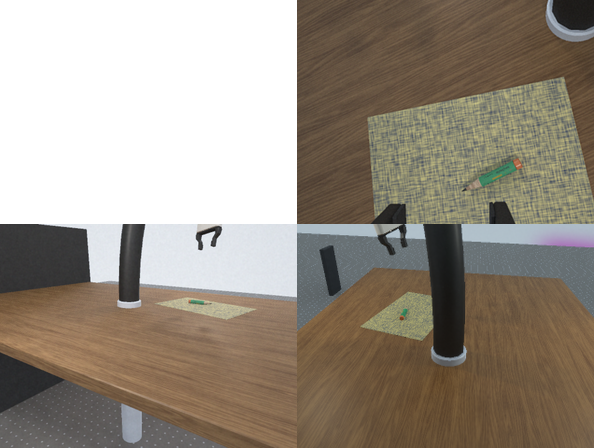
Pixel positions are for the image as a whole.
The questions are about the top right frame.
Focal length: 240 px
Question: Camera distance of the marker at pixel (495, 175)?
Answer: 33.0 cm.

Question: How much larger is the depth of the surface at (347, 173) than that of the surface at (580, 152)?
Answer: 10.4 cm.

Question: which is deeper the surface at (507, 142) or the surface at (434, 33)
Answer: The surface at (434, 33).

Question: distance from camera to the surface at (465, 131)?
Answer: 36.9 cm.

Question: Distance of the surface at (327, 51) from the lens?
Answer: 47.4 cm.

